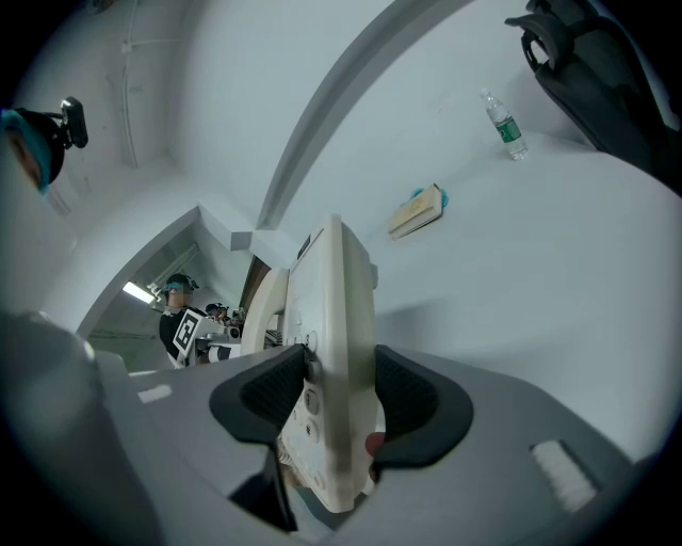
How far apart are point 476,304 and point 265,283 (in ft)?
1.013

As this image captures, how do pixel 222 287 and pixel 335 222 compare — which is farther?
pixel 222 287

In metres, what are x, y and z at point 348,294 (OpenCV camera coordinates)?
(0.005, 0.015, 0.098)

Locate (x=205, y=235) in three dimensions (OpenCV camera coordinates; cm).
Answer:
(-228.6, -58.4, 222.4)

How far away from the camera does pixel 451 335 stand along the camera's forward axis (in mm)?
224

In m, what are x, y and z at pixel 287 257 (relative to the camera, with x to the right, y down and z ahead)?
(-0.516, -0.118, 1.509)

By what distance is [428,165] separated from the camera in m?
0.656

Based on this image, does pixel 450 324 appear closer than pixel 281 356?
No

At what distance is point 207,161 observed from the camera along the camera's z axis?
102.3 cm

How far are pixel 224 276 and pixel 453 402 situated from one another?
13.179 ft

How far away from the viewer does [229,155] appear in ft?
3.027

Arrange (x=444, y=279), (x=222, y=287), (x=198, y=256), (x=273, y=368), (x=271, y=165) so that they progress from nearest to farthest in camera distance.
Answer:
(x=273, y=368), (x=444, y=279), (x=271, y=165), (x=198, y=256), (x=222, y=287)

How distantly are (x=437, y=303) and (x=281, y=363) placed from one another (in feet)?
1.020

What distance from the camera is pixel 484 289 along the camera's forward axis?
0.722 ft

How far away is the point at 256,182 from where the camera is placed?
1.030m

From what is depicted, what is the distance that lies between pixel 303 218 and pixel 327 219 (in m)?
1.257

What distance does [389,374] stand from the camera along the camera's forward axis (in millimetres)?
76

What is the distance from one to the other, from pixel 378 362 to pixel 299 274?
0.086 meters

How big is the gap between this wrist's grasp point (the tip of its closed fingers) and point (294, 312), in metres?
0.038

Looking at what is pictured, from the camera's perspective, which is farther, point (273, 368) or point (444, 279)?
point (444, 279)

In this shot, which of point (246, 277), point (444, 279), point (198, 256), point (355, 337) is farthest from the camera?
point (198, 256)

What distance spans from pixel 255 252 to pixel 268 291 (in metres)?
1.765

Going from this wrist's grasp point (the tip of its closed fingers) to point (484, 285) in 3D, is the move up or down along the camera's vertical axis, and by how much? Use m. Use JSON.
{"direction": "up", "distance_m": 0.026}

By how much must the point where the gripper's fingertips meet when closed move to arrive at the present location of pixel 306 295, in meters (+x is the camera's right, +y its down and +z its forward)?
(-0.017, -0.034, 0.006)

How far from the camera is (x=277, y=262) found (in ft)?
5.286

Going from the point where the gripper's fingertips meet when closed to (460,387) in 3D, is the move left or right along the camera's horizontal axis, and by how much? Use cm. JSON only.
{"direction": "right", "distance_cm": 5.1}

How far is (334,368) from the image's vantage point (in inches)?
3.06
